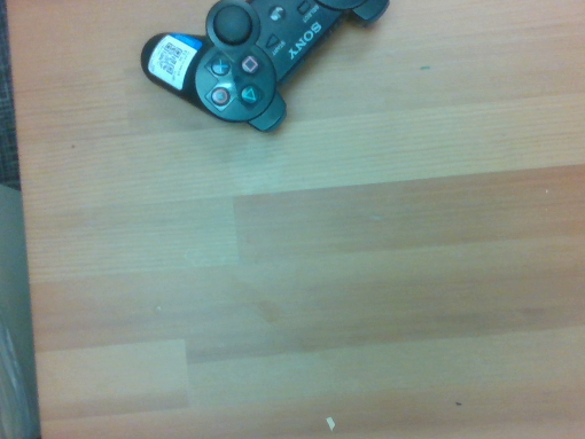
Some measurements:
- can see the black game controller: Yes
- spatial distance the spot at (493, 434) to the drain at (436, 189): No drain visible
